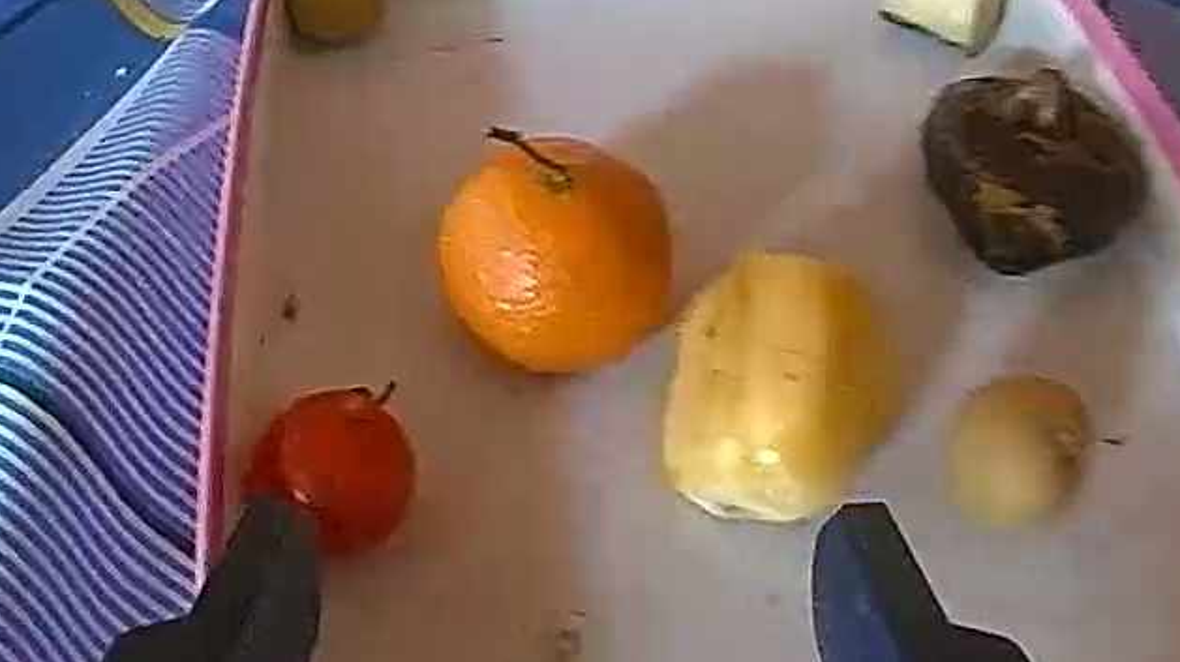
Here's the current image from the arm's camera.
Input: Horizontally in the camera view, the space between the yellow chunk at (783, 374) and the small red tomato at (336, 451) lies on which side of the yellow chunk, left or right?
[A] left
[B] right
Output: [A] left
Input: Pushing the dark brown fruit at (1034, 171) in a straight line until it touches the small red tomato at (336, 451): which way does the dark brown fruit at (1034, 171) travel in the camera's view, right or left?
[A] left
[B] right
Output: [A] left
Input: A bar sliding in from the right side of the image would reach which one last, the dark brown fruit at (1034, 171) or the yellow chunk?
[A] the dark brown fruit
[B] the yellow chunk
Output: [B] the yellow chunk
